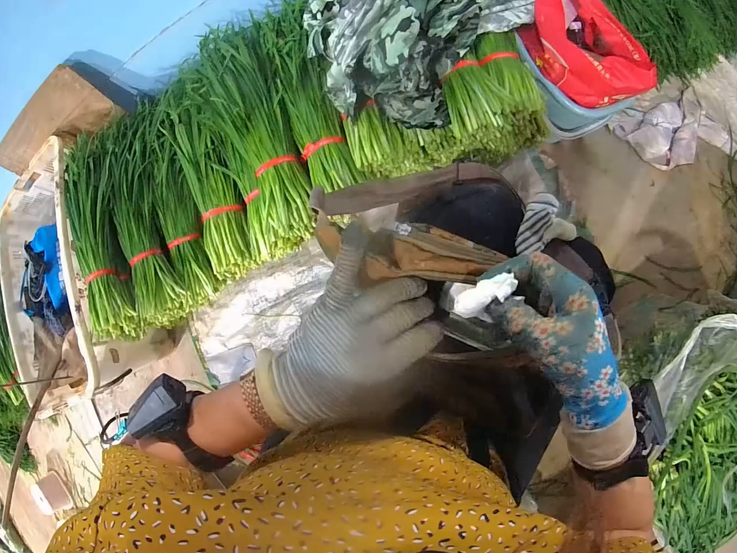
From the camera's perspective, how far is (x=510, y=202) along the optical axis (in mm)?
355

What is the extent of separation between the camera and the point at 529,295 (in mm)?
229

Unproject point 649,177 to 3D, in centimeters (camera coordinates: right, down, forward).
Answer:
(78.9, -27.6, 72.0)

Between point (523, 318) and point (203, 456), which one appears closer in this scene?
point (523, 318)

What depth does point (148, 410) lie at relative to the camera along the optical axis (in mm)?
238

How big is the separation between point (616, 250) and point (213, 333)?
42.41 inches

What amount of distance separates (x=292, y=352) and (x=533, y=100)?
21.58 inches

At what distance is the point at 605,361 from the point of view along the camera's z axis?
0.190 metres

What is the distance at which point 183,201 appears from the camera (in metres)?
0.656

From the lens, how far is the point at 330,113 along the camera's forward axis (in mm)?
559

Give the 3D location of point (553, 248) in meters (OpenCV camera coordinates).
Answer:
(0.201, -0.029, 0.343)

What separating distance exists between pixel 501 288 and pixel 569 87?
20.12 inches

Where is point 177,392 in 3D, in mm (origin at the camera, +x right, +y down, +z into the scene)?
(-162, 98, 252)

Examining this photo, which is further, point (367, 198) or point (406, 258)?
point (367, 198)

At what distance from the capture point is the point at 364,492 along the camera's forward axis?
0.177m

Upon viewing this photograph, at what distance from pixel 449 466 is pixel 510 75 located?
0.582 meters

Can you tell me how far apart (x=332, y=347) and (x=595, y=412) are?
0.198 meters

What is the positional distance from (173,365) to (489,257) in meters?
0.930

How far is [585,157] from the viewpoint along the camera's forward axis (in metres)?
0.749

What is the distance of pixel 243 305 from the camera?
0.837m
